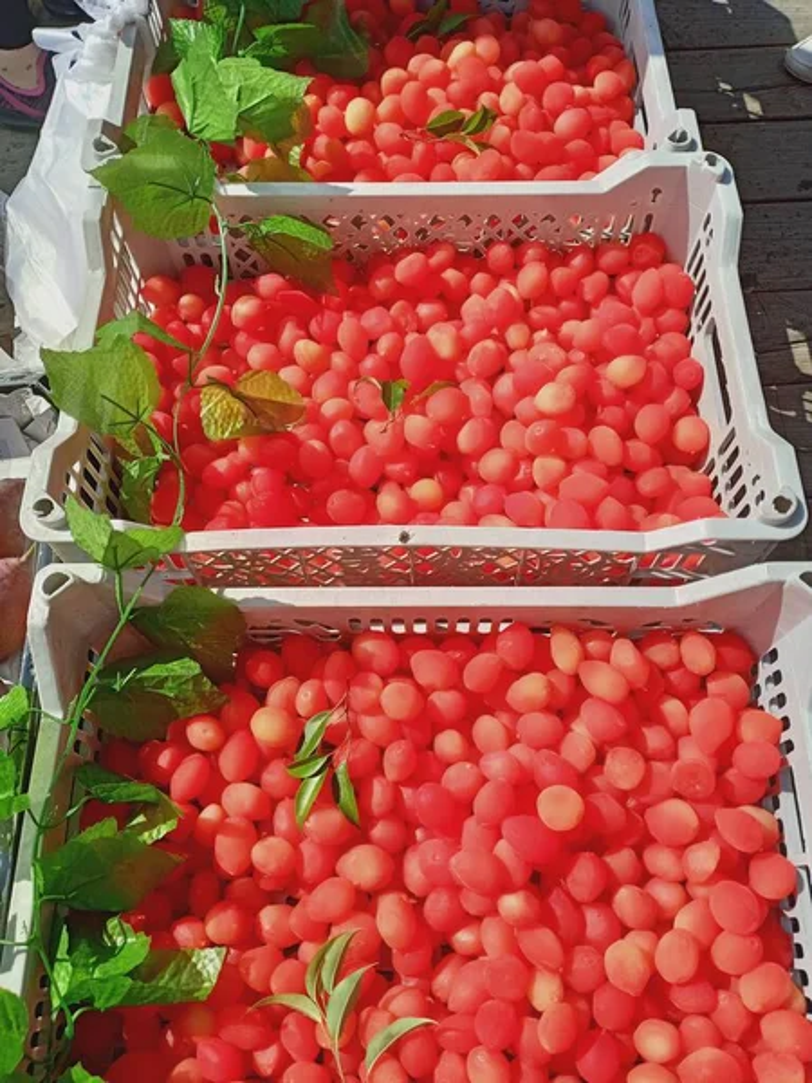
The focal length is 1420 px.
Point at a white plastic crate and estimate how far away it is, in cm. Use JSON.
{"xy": [484, 553], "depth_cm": 100.4}
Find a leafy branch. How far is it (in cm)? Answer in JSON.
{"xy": [340, 1002], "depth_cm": 89.8}
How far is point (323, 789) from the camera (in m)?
0.99
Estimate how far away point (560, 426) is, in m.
1.10
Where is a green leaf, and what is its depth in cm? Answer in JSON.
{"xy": [130, 970], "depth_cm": 91.1}
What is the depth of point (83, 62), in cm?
133.2
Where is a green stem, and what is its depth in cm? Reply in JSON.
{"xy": [193, 367], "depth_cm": 112.2}
